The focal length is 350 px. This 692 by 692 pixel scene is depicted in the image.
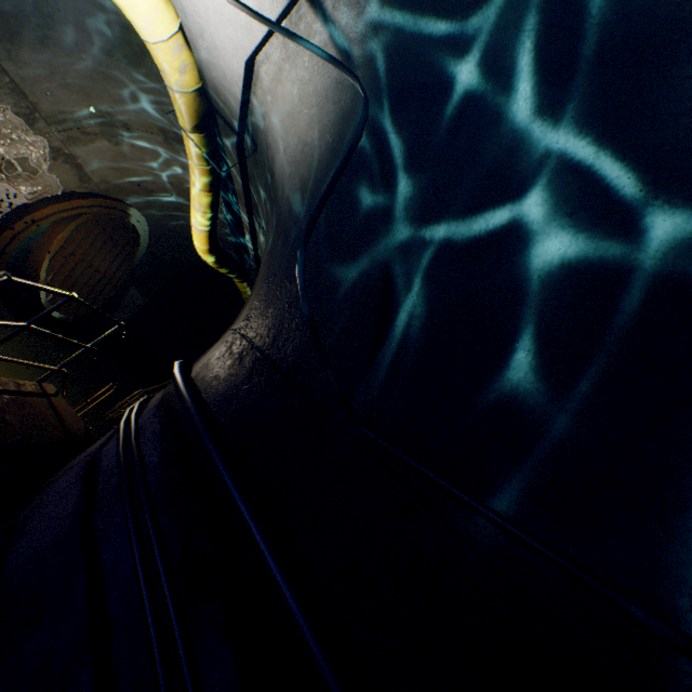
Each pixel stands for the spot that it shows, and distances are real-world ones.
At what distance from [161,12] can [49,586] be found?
4.57 meters

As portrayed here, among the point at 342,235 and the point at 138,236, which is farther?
the point at 138,236

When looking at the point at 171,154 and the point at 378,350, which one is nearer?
the point at 378,350

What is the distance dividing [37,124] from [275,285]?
203 inches

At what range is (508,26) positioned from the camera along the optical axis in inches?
55.4

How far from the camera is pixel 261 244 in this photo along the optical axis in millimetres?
6555

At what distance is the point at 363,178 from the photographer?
2.24m

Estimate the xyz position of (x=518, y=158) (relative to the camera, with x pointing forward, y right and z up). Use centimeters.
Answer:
(146, 73, 79)

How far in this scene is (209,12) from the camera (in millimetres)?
2938

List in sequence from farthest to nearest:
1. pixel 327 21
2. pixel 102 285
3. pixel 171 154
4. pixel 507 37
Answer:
pixel 102 285 > pixel 171 154 > pixel 327 21 > pixel 507 37

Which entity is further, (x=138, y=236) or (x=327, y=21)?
(x=138, y=236)

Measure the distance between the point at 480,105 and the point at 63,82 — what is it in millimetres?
5911

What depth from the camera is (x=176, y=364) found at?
3.18 meters

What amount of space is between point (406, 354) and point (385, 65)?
1.64m

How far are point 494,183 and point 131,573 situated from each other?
2632 millimetres

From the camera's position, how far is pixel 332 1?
2082 mm

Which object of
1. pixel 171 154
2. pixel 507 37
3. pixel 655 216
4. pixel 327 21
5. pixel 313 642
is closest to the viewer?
pixel 655 216

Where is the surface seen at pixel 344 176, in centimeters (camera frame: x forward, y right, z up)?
(238, -1, 117)

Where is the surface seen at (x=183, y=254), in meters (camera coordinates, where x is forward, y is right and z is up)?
(9.63, -4.53, 2.54)

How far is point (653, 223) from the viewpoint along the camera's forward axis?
112 cm

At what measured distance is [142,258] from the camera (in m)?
9.10

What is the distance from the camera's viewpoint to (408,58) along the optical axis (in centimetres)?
183

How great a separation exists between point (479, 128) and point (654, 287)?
1024mm
